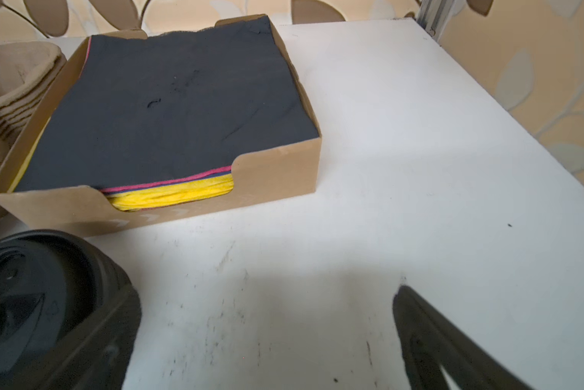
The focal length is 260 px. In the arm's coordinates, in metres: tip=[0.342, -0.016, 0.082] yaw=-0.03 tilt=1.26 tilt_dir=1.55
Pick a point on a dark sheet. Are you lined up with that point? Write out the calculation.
Dark sheet: pixel (177, 101)
Spot straight below the gripper: (266, 351)
Offset right in the picture: about -0.073 m
Offset up in the picture: about 0.153 m
Picture right, in the arm's axes = (cos(yaw), sin(yaw)) = (cos(-0.03), sin(-0.03)) = (1.000, -0.030)
Picture up, in the arm's axes = (-sin(yaw), cos(yaw)) = (0.030, 1.000)
Move = offset right * picture right + offset up * picture up = -0.073 * (1.000, -0.030) + 0.153 * (0.030, 1.000) = (-0.068, 0.155) m
New position = tip + move = (0.342, -0.016) + (-0.068, 0.155) = (0.274, 0.139) m
Length of the move = sqrt((-0.068)^2 + 0.155^2) = 0.169 m
Lined up (within 0.02 m)? 0.169 >= 0.02, so no
